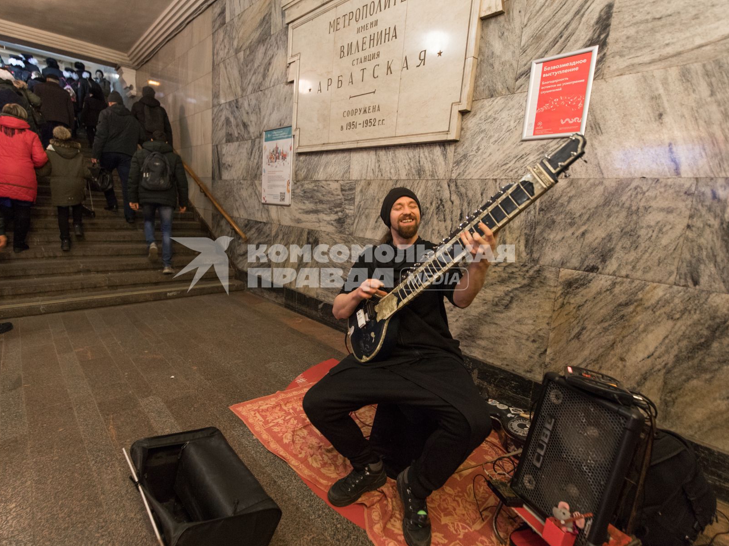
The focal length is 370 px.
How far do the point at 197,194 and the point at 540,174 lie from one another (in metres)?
6.93

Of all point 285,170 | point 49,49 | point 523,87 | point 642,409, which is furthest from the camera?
point 49,49

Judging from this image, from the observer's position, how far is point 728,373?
1982mm

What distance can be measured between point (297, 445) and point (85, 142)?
903 centimetres

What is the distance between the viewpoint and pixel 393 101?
3321mm

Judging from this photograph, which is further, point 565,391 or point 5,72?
point 5,72

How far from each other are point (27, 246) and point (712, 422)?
665 centimetres

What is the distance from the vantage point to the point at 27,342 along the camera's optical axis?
3162 millimetres

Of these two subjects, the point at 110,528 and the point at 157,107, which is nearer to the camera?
the point at 110,528

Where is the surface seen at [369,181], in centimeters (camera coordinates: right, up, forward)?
(4, 92, 365)

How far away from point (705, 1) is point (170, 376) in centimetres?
401

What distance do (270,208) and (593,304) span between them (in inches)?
157

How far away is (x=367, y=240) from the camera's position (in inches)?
147

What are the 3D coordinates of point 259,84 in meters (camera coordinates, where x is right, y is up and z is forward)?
(-1.49, 2.67, 5.04)

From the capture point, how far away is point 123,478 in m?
1.79

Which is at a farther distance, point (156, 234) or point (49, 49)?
point (49, 49)

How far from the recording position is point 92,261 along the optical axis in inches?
185

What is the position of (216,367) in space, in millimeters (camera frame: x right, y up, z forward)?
(-1254, -794, 3034)

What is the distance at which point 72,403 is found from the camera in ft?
7.64

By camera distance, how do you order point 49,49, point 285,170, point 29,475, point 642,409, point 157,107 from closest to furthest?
1. point 642,409
2. point 29,475
3. point 285,170
4. point 157,107
5. point 49,49

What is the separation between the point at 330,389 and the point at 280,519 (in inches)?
21.7

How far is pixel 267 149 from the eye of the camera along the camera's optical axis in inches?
196

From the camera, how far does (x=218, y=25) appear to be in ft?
19.2
